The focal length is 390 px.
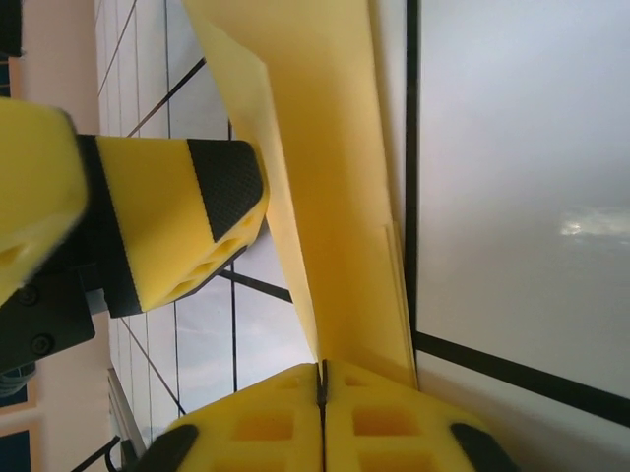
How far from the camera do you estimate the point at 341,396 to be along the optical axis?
72 mm

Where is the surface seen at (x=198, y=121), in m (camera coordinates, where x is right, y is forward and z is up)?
(-0.059, 0.195, 0.060)

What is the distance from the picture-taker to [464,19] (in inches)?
2.75

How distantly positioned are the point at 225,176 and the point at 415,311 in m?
0.059

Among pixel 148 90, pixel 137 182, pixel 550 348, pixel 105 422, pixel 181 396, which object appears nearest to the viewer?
pixel 550 348

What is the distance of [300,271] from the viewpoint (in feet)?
0.338

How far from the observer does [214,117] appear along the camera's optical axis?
176mm

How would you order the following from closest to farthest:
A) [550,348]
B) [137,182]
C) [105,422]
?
[550,348] < [137,182] < [105,422]

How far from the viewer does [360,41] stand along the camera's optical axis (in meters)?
0.086

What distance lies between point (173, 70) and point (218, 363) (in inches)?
6.66

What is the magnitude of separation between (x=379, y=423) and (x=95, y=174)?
10.4 cm

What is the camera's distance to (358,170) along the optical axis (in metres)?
0.088

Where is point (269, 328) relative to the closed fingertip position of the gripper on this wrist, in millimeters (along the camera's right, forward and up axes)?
(-19, 48, 2)

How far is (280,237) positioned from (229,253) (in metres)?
0.023

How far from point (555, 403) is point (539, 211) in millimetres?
30

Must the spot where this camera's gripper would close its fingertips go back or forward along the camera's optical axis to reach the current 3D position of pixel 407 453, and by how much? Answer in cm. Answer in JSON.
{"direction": "back", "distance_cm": 3.6}

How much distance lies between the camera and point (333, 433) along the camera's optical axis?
61 mm

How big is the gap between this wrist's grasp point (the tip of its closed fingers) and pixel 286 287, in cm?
4.2

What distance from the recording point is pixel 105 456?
0.429 metres

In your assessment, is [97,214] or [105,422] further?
[105,422]

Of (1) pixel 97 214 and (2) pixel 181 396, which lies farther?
(2) pixel 181 396

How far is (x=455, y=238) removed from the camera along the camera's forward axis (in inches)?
2.90

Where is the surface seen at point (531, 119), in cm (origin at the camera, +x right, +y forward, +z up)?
(3.4, 6.1, 1.9)

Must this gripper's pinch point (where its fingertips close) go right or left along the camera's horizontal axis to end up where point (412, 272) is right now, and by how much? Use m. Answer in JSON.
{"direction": "right", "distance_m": 0.019}

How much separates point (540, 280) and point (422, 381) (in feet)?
0.111

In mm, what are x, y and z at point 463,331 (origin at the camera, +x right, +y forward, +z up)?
(28, 73, -17)

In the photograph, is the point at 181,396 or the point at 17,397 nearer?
the point at 181,396
